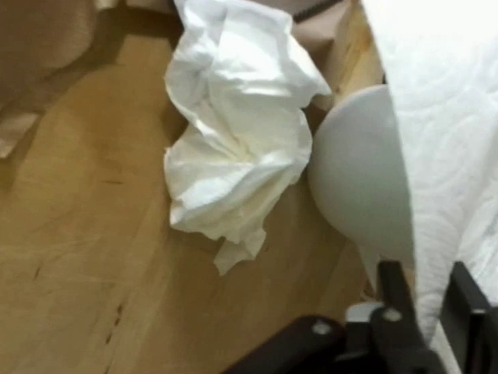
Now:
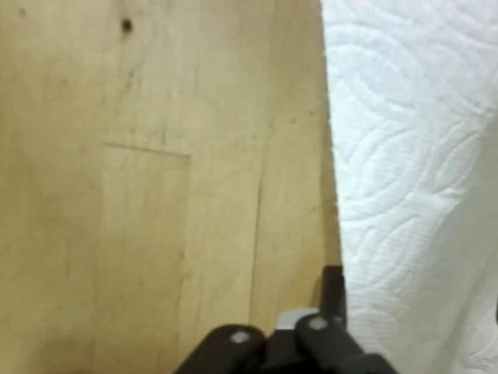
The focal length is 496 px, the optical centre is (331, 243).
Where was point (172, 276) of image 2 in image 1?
out of view
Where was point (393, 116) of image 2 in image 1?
out of view
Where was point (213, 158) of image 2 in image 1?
out of view
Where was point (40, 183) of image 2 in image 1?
out of view
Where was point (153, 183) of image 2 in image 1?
out of view
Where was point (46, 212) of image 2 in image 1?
out of view
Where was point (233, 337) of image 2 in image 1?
on the gripper
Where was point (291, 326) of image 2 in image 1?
on the gripper
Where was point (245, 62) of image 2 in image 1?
out of view
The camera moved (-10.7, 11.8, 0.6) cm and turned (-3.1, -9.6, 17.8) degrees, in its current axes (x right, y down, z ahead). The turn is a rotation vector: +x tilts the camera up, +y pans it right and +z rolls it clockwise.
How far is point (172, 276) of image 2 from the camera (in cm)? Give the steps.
Same point in image 1: out of view, so can't triangulate
Estimated depth ≈ 14.4 cm
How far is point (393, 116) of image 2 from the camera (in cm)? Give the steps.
Same point in image 1: out of view, so can't triangulate
Estimated depth ≈ 15.4 cm
